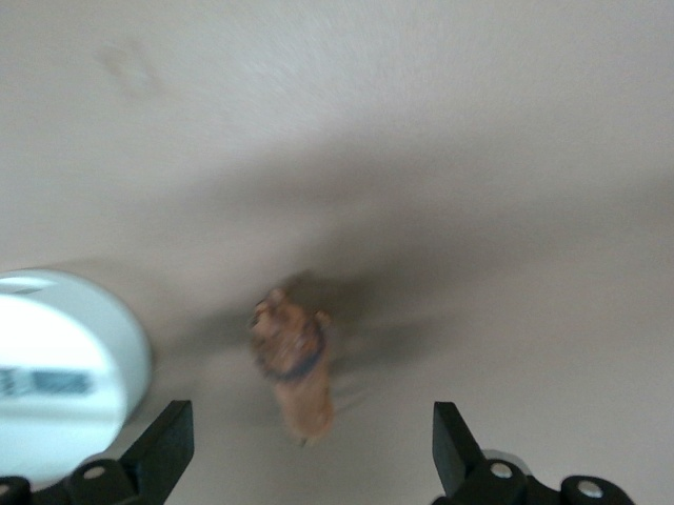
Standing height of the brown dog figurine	0.066 metres
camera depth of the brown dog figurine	0.185 metres
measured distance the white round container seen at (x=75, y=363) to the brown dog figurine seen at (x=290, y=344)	0.128 metres
